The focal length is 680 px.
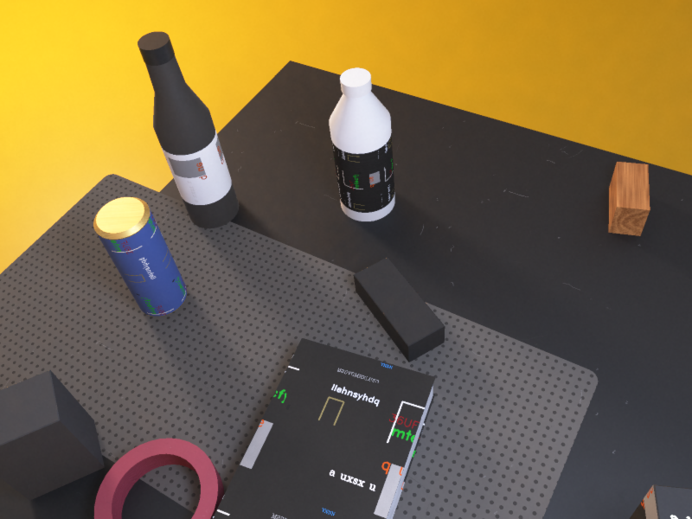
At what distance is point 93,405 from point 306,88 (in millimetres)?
508

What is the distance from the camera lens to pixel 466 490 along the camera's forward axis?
0.574 metres

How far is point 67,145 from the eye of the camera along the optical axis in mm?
1869

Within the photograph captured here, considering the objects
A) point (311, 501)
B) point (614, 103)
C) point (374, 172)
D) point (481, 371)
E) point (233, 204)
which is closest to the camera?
point (311, 501)

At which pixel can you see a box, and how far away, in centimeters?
(399, 309), 65.9 centimeters

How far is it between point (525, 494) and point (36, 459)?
0.409 meters

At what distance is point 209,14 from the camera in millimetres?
2224

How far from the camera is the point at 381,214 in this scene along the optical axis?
0.772 m

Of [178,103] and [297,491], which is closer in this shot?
[297,491]

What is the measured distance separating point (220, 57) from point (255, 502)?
1.744 metres

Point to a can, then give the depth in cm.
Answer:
[141, 255], 64.0 cm

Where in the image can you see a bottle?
[362,149]

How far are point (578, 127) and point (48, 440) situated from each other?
4.964 ft

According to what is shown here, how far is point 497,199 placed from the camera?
2.553ft

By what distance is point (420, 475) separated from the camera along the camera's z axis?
1.922 ft

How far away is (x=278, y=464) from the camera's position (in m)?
0.569

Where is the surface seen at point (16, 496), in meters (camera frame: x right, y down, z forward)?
(-0.296, 0.213, 0.609)

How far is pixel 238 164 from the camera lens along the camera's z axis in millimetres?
856

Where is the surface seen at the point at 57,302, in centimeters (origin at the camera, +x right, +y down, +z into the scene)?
(-31.6, 4.7, 74.4)

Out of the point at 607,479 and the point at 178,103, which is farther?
the point at 178,103
